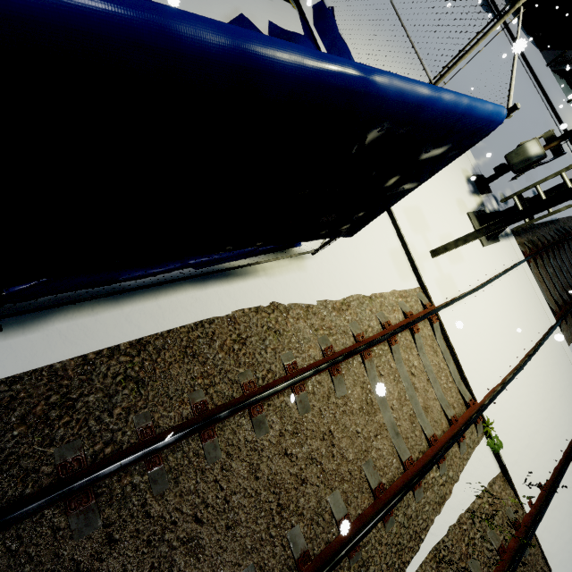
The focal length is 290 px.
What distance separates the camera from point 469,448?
5.48m

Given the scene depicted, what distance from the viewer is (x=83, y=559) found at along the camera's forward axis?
2561mm

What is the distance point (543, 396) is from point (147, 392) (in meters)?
8.99

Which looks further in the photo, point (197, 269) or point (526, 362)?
point (526, 362)

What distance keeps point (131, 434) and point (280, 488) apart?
6.21 feet

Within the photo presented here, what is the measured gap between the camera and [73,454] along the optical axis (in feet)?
8.87

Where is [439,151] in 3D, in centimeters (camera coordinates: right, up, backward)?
(129, 113, -241)

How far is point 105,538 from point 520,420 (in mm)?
7800

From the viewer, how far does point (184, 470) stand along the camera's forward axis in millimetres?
3111

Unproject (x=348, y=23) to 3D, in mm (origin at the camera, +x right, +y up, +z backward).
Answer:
(1775, 7495, -8172)

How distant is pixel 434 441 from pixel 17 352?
5.98 metres

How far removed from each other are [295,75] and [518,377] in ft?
27.6

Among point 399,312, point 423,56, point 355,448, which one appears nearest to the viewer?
point 355,448

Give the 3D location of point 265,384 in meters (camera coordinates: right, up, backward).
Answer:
(-0.27, -1.31, -3.80)

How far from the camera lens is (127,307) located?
3.45m

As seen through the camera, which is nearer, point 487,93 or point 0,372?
point 0,372

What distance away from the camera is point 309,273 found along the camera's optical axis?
4930 mm

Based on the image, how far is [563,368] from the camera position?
8031 mm

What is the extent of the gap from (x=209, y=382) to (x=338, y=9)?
1046cm

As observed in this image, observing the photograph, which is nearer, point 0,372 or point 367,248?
point 0,372

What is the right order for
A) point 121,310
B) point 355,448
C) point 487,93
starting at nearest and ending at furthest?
1. point 121,310
2. point 355,448
3. point 487,93

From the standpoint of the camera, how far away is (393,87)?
1.53 metres

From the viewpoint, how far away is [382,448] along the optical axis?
4461 mm
